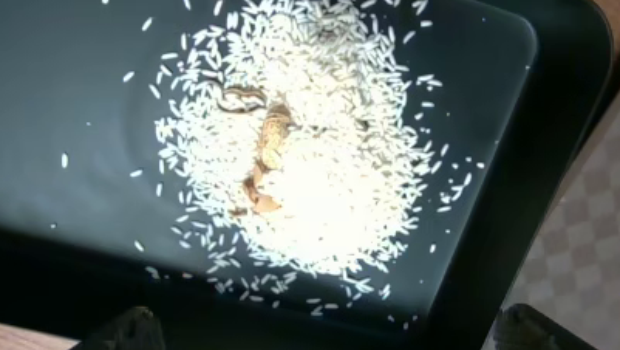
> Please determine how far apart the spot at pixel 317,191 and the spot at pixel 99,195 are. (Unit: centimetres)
I'd say 9.9 cm.
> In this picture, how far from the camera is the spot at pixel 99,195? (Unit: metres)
0.232 m or so.
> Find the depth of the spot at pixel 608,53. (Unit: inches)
I'd estimate 6.8 in.
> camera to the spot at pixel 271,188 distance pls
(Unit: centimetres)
It's about 22.7 cm away.
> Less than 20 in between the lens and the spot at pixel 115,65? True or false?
True
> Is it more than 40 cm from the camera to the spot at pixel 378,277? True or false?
False
